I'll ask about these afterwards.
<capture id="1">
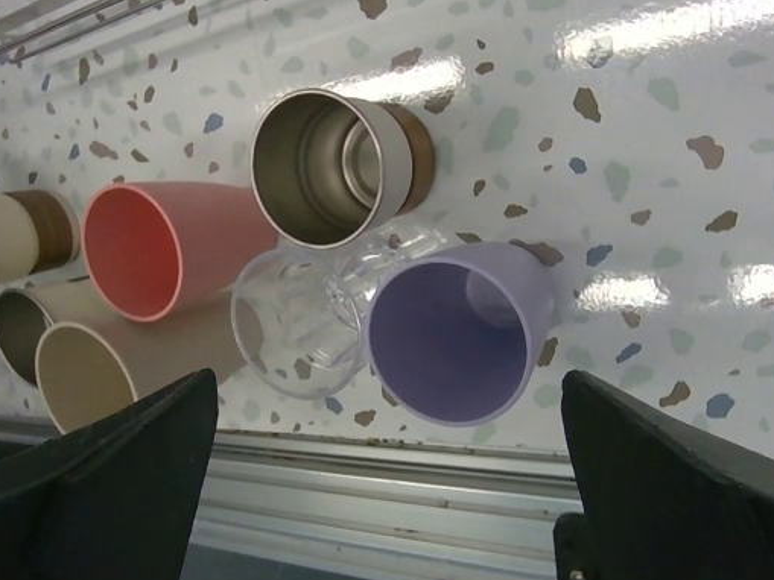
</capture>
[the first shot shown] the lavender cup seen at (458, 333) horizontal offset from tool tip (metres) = 0.04 right
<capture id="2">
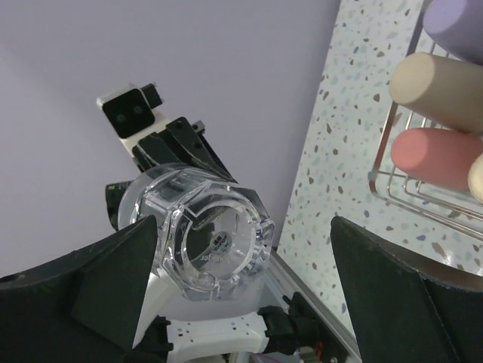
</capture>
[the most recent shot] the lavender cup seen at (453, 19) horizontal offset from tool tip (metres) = 0.23 right
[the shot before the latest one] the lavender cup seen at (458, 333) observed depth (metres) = 0.33
